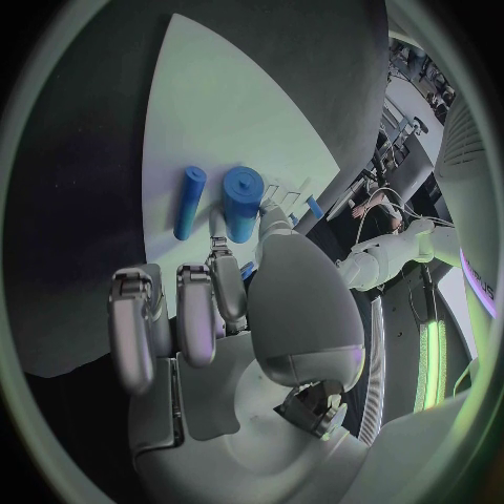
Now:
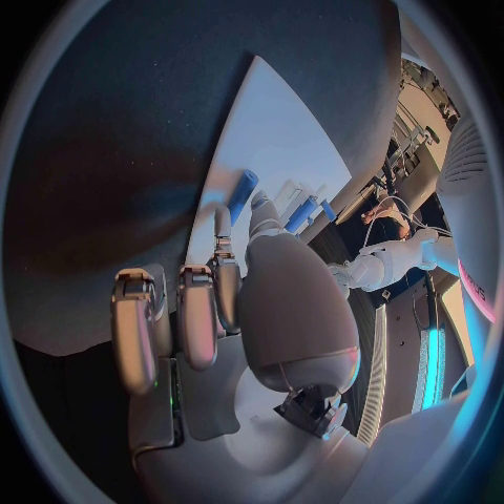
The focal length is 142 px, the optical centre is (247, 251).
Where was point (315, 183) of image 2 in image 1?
[298, 177]
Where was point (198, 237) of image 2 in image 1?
[155, 253]
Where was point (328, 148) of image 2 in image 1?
[308, 133]
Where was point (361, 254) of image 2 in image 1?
[353, 252]
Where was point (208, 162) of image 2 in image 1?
[141, 163]
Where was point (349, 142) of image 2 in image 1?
[334, 127]
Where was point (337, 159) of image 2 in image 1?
[321, 148]
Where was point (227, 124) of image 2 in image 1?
[151, 109]
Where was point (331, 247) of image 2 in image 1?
[323, 245]
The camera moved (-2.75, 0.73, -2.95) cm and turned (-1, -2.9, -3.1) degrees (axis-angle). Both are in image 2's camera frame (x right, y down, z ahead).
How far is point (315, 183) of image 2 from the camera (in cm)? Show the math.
In image 1: (298, 177)
Lens distortion: too large to triangulate
Estimated depth ≈ 20.9 cm
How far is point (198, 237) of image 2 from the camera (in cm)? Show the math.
In image 1: (155, 253)
Lens distortion: too large to triangulate
Estimated depth ≈ 15.2 cm
